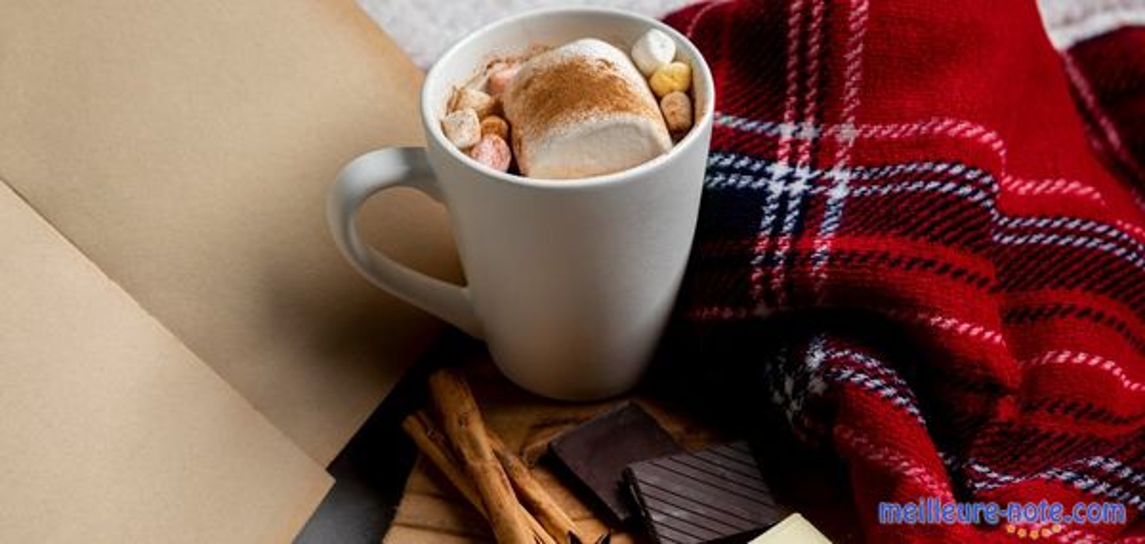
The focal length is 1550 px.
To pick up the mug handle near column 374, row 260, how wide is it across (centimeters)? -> 3.4 centimeters
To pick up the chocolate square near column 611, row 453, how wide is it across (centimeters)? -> 3.3 centimeters
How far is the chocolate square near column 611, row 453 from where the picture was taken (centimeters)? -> 49.9 centimeters
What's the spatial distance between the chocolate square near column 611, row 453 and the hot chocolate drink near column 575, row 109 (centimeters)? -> 11.6 centimeters
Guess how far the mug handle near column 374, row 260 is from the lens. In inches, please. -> 19.8 inches
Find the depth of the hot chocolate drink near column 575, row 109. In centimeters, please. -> 45.3 centimeters
